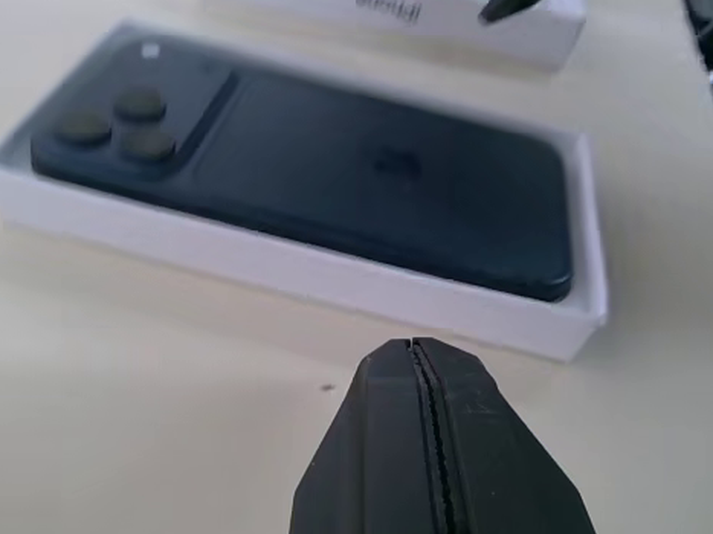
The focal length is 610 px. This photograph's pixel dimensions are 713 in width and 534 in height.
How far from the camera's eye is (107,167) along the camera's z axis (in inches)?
6.24

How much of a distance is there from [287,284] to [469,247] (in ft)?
0.16

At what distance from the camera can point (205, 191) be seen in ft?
0.52

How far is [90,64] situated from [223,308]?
89 mm

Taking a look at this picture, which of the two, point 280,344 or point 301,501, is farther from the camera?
point 280,344

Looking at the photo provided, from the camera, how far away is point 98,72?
0.610 ft

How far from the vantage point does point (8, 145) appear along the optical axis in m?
0.17

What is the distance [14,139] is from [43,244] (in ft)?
0.10

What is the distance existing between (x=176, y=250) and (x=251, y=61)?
7.7 centimetres

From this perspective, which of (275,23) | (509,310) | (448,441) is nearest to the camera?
(448,441)

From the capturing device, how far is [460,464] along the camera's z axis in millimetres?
62

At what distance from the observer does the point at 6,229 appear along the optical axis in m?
0.18

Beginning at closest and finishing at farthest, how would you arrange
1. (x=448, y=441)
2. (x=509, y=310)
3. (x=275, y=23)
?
(x=448, y=441) < (x=509, y=310) < (x=275, y=23)

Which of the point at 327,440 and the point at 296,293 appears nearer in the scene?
the point at 327,440

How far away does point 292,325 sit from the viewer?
0.550ft

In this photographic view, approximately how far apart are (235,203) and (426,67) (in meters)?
0.16

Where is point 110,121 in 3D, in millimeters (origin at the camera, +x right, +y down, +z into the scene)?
(-68, -41, 170)

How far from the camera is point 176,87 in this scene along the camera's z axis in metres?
0.19

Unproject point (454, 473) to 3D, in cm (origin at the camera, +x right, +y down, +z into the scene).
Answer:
(1.0, 2.2, 6.1)

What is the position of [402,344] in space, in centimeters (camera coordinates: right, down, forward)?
(0.7, 1.1, 8.8)

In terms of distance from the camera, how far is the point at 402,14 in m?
0.28

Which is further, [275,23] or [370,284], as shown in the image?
[275,23]
